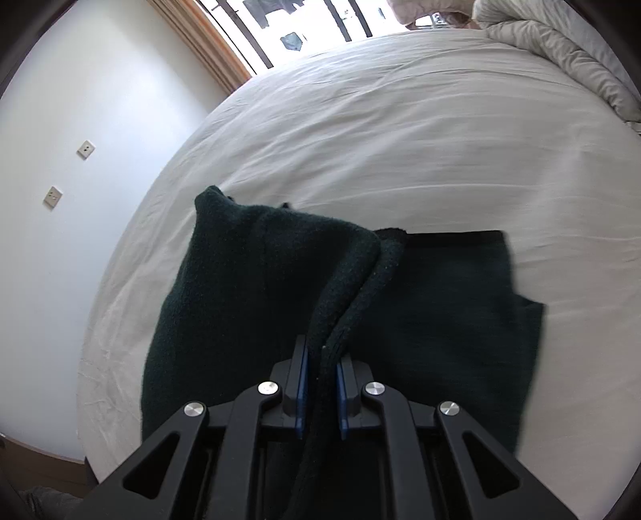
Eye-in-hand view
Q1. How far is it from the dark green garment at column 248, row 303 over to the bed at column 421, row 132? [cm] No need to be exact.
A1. 25 cm

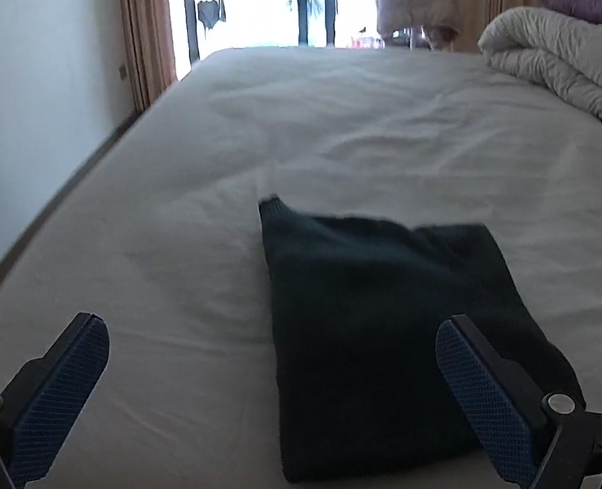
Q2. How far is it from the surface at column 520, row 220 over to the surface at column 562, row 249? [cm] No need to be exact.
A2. 8 cm

